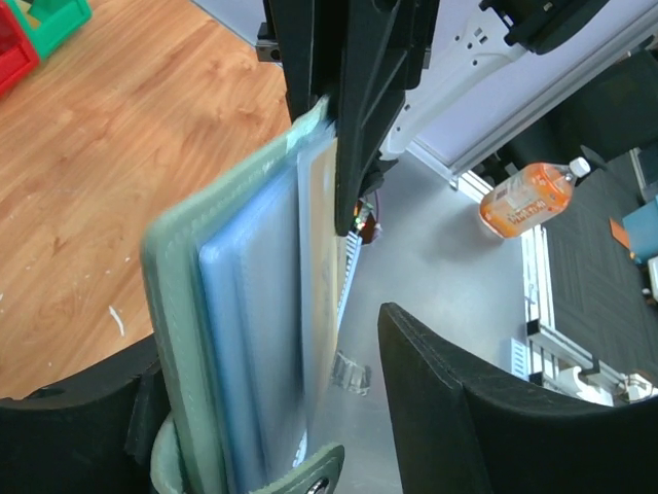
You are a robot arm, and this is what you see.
### Is pixel (139, 176) farther from the camera than pixel (311, 26), or is it the other way around?
Pixel (139, 176)

### Can you tell me which is farther away, pixel (37, 201) or pixel (546, 181)?
Pixel (546, 181)

### In this photo, does pixel (634, 225) lie less than 6 meters from the point the shot was taken from?
Yes

